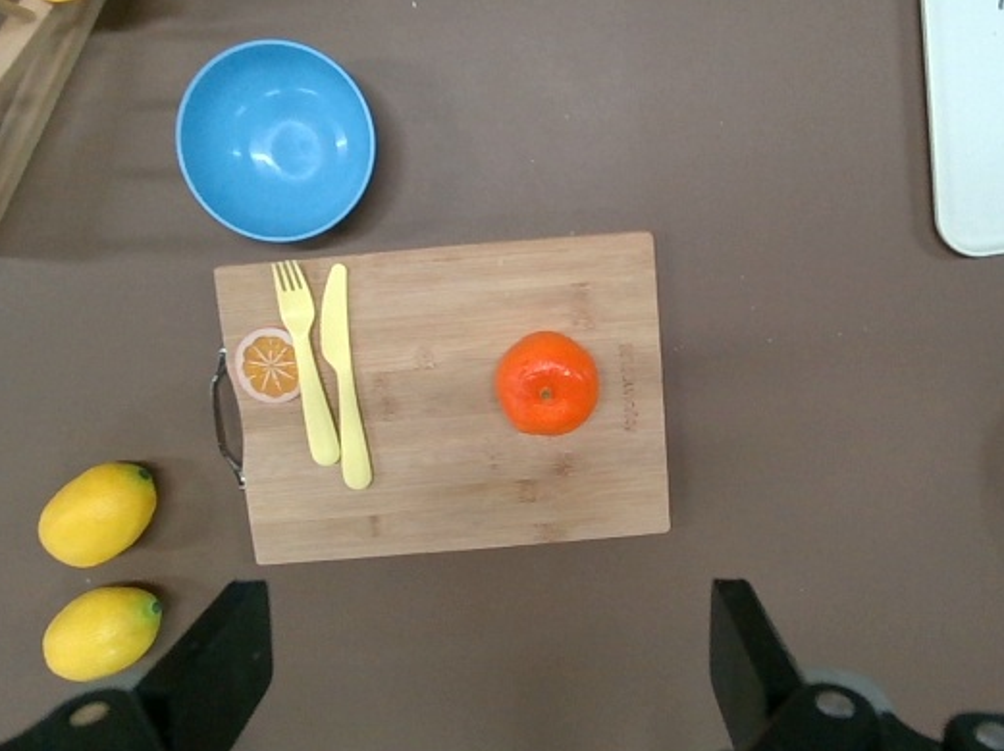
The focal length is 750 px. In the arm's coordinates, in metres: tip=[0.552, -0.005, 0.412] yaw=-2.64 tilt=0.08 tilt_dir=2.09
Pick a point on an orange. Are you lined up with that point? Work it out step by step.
Orange: at (544, 374)
Where the gripper would land: (525, 309)
Gap right in the image ≈ 0.012 m
Gap up in the image ≈ -0.036 m
Image right, in the arm's axes = (cos(yaw), sin(yaw)) = (cos(-2.64), sin(-2.64)) = (-0.877, -0.481)
Image up, in the arm's axes = (-sin(yaw), cos(yaw)) = (0.481, -0.877)
Move = gap right × image right + gap up × image up = 0.012 × (-0.877, -0.481) + (-0.036) × (0.481, -0.877) = (-0.028, 0.026) m
New position = tip + move = (0.552, -0.005) + (-0.028, 0.026) = (0.524, 0.021) m
Distance to move = √((-0.028)² + 0.026²) = 0.038 m
Lined up (within 0.02 m)? 0.038 ≥ 0.02, so no
